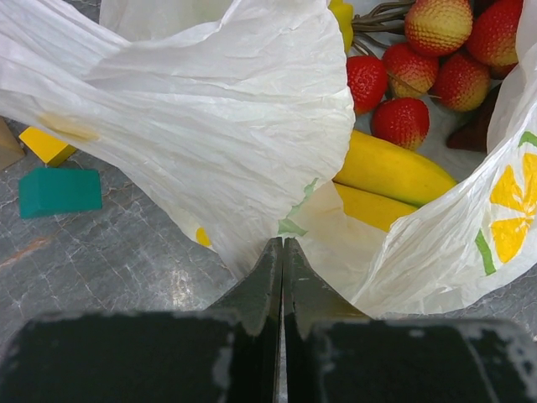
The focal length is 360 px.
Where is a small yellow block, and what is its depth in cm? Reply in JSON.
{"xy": [54, 150], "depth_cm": 22.3}
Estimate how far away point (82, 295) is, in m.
0.225
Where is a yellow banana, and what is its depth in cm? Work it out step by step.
Pixel: (388, 171)
Edge pixels: (389, 197), (406, 149)
Apparent span = sqrt((406 - 389)^2 + (197 - 149)^2) = 51 px
Physical span: about 2.9 cm
Distance = focal length * physical span / apparent span = 360 * 2.9 / 51 = 20.5 cm
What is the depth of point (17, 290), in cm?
22.1
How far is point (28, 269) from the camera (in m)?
0.224
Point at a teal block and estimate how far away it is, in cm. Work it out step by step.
Pixel: (59, 191)
Edge pixels: (56, 168), (62, 212)
Apparent span = sqrt((62 - 56)^2 + (212 - 168)^2) = 44 px
Physical span: about 2.7 cm
Distance = focal length * physical span / apparent span = 360 * 2.7 / 44 = 22.1 cm
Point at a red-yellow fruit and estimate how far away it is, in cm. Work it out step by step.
Pixel: (439, 18)
Edge pixels: (404, 28), (471, 28)
Apparent span = 471 - 404 = 67 px
Physical span: about 3.6 cm
Distance = focal length * physical span / apparent span = 360 * 3.6 / 67 = 19.3 cm
